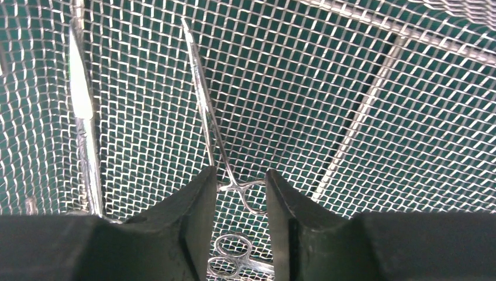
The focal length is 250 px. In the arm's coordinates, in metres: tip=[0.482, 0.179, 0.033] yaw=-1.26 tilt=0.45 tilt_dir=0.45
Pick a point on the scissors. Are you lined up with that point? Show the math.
Scissors: at (234, 185)
Spot straight below the gripper: (241, 165)
Error right in the picture ~ -0.005 m
Error up in the picture ~ -0.016 m
Picture right, in the arm's axes = (cos(yaw), sin(yaw)) = (cos(-1.26), sin(-1.26)) = (0.306, -0.952)
Picture up, in the arm's axes = (-sin(yaw), cos(yaw)) = (0.952, 0.306)
Move = error right * picture right + error up * picture up = -0.005 * (0.306, -0.952) + (-0.016) * (0.952, 0.306) = (-0.017, 0.000) m
New position = tip + move = (0.482, 0.179) + (-0.017, 0.000) = (0.465, 0.179) m
Length of the move = sqrt((-0.017)**2 + 0.000**2) = 0.017 m
Lined up (within 0.02 m)? 0.017 < 0.02, so yes
